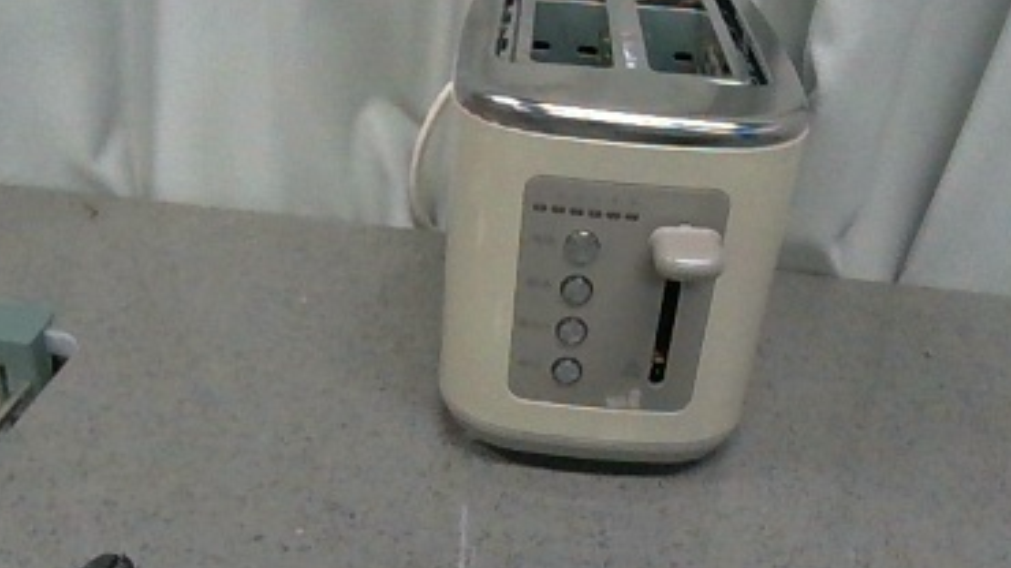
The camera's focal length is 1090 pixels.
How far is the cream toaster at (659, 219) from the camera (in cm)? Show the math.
Real size ≈ 14.3 cm
Edge pixels: (447, 203), (782, 229)
Size in the image = √((782 − 447)² + (229 − 203)²) = 336 px
Distance = focal length × real size / size in the image = 1090 × 14.3 / 336 = 46.4 cm
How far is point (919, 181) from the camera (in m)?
0.692
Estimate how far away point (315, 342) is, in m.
0.620
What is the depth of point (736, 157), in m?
0.434
